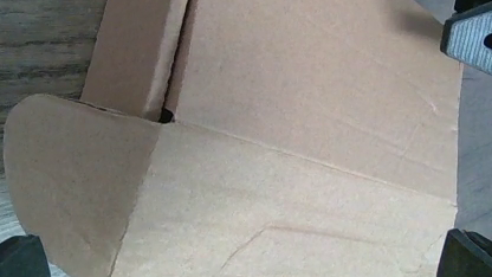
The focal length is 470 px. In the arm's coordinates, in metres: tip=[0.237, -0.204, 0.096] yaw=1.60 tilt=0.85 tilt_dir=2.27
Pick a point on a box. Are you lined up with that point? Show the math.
Box: at (298, 179)
Going straight down, the gripper lands at: (154, 230)
Offset right in the image ≈ 0.052 m
Offset up in the image ≈ 0.008 m
Image right, in the arm's axes = (cos(yaw), sin(yaw)) = (cos(1.60), sin(1.60)) = (-0.029, 1.000)
Image up, in the arm's axes = (-sin(yaw), cos(yaw)) = (-1.000, -0.029)
Move = offset right × image right + offset up × image up = 0.052 × (-0.029, 1.000) + 0.008 × (-1.000, -0.029) = (-0.010, 0.052) m
New position = tip + move = (0.237, -0.204) + (-0.010, 0.052) = (0.227, -0.152) m
Distance to move = √((-0.010)² + 0.052²) = 0.053 m
Lined up (within 0.02 m)? 0.053 ≥ 0.02, so no
